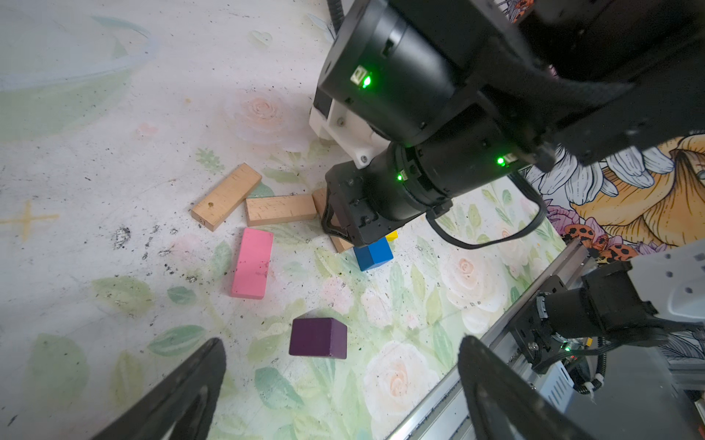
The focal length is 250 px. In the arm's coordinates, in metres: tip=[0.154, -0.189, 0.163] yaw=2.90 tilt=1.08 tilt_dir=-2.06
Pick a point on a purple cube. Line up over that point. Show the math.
Purple cube: at (319, 335)
Spot straight below the gripper: (266, 368)
Gap right in the image: about 0.040 m
Gap up in the image: about 0.023 m
Image right, in the arm's axes = (cos(yaw), sin(yaw)) = (cos(2.90), sin(2.90)) = (-0.971, 0.239)
Image up, in the arm's axes = (-sin(yaw), cos(yaw)) = (-0.239, -0.971)
Move = gap right * image right + gap up * image up = 0.040 * (-0.971, 0.239) + 0.023 * (-0.239, -0.971) = (-0.044, -0.013) m
New position = tip + move = (0.154, -0.189) + (-0.044, -0.013) = (0.110, -0.202) m
Distance to move = sqrt((-0.044)^2 + (-0.013)^2) = 0.046 m
Lined up before moving (within 0.02 m)? 0.046 >= 0.02, so no
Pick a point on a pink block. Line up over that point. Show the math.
Pink block: at (255, 248)
Spot straight below the gripper: (266, 368)
Gap right in the image: about -0.027 m
Gap up in the image: about 0.092 m
Image right, in the arm's axes = (cos(yaw), sin(yaw)) = (cos(2.90), sin(2.90)) = (-0.971, 0.239)
Image up, in the arm's axes = (-sin(yaw), cos(yaw)) = (-0.239, -0.971)
Move = gap right * image right + gap up * image up = -0.027 * (-0.971, 0.239) + 0.092 * (-0.239, -0.971) = (0.004, -0.096) m
New position = tip + move = (0.154, -0.189) + (0.004, -0.096) = (0.158, -0.285) m
Distance to move = sqrt(0.004^2 + (-0.096)^2) = 0.096 m
Lined up before moving (within 0.02 m)? 0.096 >= 0.02, so no
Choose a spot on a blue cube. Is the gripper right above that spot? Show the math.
Blue cube: at (373, 255)
Spot straight below the gripper: (266, 368)
Gap right in the image: about 0.096 m
Gap up in the image: about 0.101 m
Image right, in the arm's axes = (cos(yaw), sin(yaw)) = (cos(2.90), sin(2.90)) = (-0.971, 0.239)
Image up, in the arm's axes = (-sin(yaw), cos(yaw)) = (-0.239, -0.971)
Move = gap right * image right + gap up * image up = 0.096 * (-0.971, 0.239) + 0.101 * (-0.239, -0.971) = (-0.117, -0.075) m
New position = tip + move = (0.154, -0.189) + (-0.117, -0.075) = (0.037, -0.264) m
Distance to move = sqrt((-0.117)^2 + (-0.075)^2) = 0.139 m
Lined up (within 0.02 m)? 0.139 >= 0.02, so no
